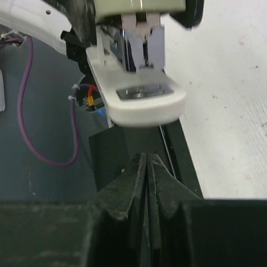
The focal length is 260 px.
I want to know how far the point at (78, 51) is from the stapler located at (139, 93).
0.325 meters

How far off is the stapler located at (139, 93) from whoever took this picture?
0.090 meters

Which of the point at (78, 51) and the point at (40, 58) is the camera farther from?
the point at (40, 58)

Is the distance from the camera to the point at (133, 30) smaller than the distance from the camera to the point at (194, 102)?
yes

